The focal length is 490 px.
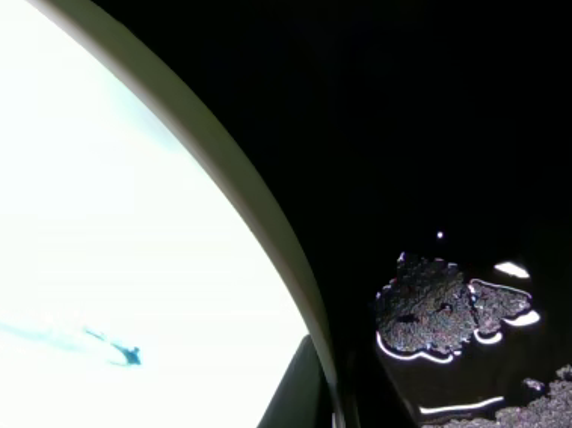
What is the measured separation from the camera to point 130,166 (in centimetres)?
9.5

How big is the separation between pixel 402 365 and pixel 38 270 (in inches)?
3.44

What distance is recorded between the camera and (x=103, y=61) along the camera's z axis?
8.3 cm

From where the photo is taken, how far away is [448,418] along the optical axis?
10.4 centimetres

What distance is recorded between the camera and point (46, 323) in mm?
132

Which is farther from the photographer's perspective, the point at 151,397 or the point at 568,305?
the point at 151,397

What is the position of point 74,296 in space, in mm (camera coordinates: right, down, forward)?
(-50, 20, 122)

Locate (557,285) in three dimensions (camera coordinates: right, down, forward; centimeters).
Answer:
(4.6, 1.2, 8.0)

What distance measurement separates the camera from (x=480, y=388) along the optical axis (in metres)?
0.097

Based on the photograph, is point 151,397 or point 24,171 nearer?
point 24,171

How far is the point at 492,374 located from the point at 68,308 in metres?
0.099

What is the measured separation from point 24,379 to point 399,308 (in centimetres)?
11.5

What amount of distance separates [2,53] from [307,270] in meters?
0.069

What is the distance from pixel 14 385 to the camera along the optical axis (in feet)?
0.498

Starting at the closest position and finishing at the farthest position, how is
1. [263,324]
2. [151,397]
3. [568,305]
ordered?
1. [568,305]
2. [263,324]
3. [151,397]

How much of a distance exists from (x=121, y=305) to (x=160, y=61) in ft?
0.208

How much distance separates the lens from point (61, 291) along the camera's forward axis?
0.404ft

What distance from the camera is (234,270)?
0.100m

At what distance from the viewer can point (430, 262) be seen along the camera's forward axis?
86 millimetres

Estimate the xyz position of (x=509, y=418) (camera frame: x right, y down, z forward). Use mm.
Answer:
(46, 42, 99)

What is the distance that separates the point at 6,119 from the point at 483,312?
99 mm

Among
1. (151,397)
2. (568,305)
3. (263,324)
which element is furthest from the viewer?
(151,397)

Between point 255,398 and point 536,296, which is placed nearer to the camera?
point 536,296
